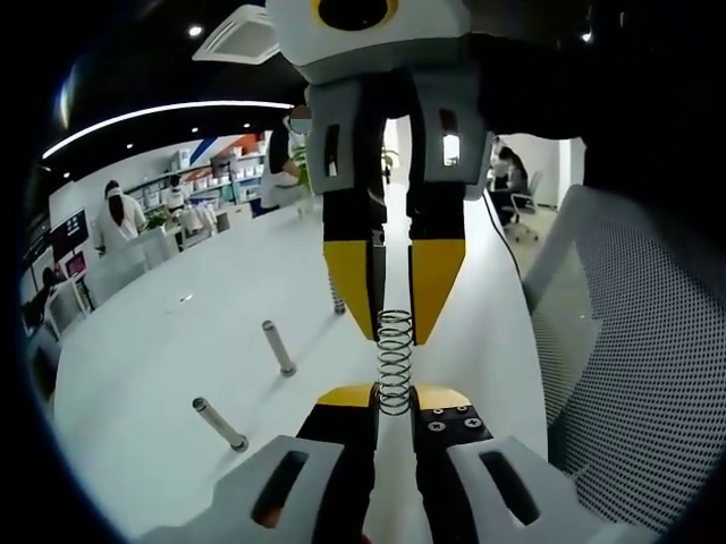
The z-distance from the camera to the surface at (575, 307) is 0.183 meters.
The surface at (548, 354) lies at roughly 0.194 meters from the camera.
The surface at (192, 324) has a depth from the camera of 0.283 meters.
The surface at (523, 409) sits 0.145 meters from the camera.
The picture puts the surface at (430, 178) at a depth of 0.090 meters.
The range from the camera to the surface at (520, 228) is 2.656 meters.
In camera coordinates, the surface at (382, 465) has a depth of 0.124 meters.
